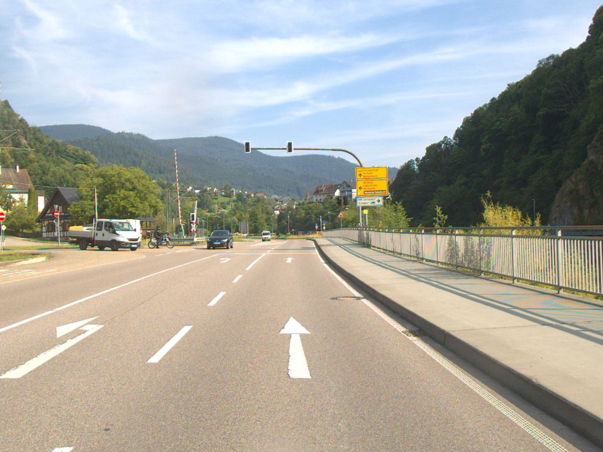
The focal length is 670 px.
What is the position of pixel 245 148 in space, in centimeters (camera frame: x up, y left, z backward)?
(517, 393, -4715)

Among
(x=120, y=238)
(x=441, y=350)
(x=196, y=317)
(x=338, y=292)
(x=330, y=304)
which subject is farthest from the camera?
(x=120, y=238)

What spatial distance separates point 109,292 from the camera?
55.4 ft

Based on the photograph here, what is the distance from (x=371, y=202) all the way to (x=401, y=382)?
40241 mm

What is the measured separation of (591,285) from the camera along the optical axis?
37.0 ft

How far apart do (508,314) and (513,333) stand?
5.95ft

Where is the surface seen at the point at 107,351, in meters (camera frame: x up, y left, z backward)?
(-1.52, 2.46, -8.58)

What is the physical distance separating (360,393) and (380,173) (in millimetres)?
40999

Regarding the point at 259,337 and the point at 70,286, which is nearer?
the point at 259,337

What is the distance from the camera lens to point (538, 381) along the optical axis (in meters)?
6.09

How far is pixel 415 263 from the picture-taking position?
24.2 m

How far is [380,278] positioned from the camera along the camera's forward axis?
18690 millimetres

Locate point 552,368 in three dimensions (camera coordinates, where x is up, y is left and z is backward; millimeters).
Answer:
(-1334, -2465, -6591)

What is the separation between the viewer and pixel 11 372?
7.25 metres

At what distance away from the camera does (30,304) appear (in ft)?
47.1

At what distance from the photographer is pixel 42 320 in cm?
1158

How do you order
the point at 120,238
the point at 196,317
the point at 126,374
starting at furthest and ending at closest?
1. the point at 120,238
2. the point at 196,317
3. the point at 126,374

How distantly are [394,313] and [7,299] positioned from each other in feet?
29.1

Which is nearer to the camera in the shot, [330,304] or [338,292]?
[330,304]

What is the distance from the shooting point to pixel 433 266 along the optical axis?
22.5 m

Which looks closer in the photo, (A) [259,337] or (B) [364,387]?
(B) [364,387]

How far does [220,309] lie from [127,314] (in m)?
1.86

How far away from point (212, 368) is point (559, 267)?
7637 mm
